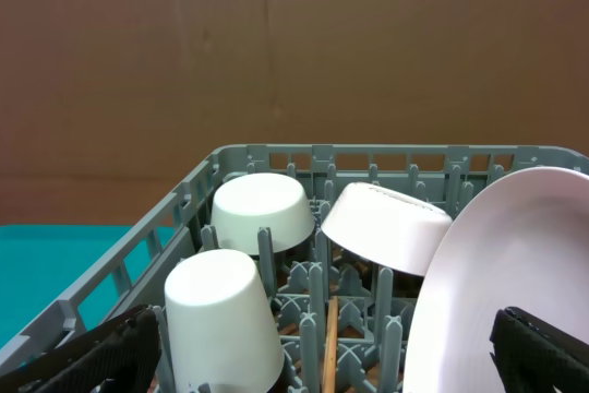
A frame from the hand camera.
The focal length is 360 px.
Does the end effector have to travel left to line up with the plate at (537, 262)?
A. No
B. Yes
A
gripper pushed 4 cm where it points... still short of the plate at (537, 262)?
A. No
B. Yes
B
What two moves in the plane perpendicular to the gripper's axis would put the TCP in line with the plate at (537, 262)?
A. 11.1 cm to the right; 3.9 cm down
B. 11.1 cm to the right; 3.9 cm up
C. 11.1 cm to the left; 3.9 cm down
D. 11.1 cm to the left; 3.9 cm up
A
